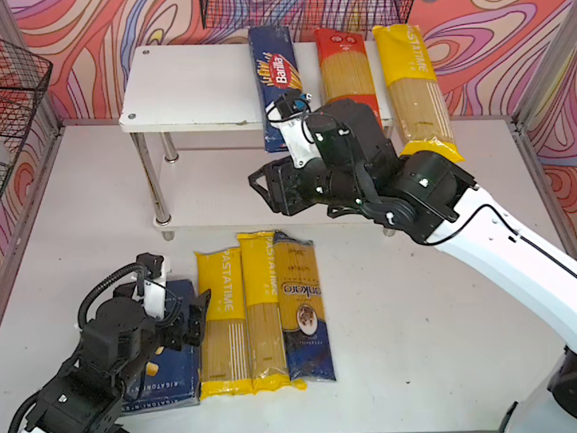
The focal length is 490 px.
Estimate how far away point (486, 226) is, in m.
0.462
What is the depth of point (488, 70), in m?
1.187
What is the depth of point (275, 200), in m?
0.624
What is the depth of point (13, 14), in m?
1.030
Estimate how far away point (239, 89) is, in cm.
78.2
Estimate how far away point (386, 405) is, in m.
0.819
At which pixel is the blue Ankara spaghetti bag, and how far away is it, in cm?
(308, 355), 83.9 cm
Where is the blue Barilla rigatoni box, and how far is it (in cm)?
(171, 376), 77.7 cm
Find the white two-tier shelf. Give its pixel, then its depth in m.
(171, 91), 0.788 m
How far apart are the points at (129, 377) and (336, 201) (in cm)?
34.4
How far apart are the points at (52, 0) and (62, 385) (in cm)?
77.7
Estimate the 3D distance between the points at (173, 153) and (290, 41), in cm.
37.9
